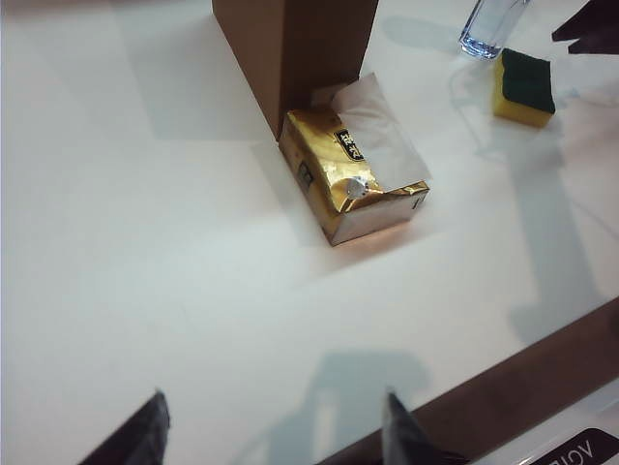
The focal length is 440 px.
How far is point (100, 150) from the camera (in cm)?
45.4
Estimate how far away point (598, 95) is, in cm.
63.3
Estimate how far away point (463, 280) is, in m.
0.443
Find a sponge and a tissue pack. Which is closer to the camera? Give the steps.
Sponge: at (523, 87), depth ≈ 57.1 cm
Tissue pack: at (351, 205), depth ≈ 39.8 cm
Depths: 39.8 < 57.1
Closer to the camera: tissue pack
